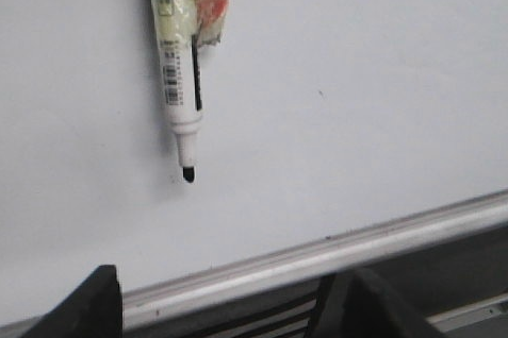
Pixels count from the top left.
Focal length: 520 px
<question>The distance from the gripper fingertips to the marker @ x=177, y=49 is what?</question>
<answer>About 0.104 m</answer>
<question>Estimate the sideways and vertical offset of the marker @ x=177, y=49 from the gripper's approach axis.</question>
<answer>Left by 0.019 m, then up by 0.041 m</answer>
